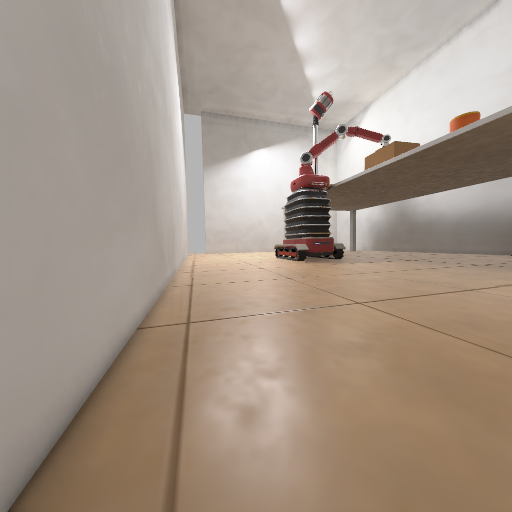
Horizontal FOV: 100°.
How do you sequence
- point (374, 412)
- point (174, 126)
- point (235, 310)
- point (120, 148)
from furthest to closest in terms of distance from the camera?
1. point (174, 126)
2. point (235, 310)
3. point (120, 148)
4. point (374, 412)

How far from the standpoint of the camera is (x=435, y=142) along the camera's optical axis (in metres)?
1.202

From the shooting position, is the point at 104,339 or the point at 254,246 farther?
the point at 254,246

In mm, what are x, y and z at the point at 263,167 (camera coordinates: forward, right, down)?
(4141, 147, -1729)

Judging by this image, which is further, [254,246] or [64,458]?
[254,246]

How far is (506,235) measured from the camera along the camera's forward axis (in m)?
2.124

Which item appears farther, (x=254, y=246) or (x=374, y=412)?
(x=254, y=246)

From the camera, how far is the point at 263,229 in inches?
165.53

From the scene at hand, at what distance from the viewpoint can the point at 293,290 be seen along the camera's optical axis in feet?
2.484

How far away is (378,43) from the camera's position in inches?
100.69

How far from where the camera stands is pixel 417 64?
9.432 ft

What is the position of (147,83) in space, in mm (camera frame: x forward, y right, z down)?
(637, -326, -519)

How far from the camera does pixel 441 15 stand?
2253 mm

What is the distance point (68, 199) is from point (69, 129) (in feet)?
0.246

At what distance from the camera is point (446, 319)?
451mm

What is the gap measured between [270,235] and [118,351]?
3.991 m

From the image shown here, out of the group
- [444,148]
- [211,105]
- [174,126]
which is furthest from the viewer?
[211,105]

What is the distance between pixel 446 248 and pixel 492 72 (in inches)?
72.91

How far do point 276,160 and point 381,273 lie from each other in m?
3.687

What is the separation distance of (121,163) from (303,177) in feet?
6.226

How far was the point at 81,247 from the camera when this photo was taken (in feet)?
0.773

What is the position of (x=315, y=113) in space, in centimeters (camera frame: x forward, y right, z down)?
(221.0, 62.0, -148.6)

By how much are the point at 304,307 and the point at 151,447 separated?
1.428 feet
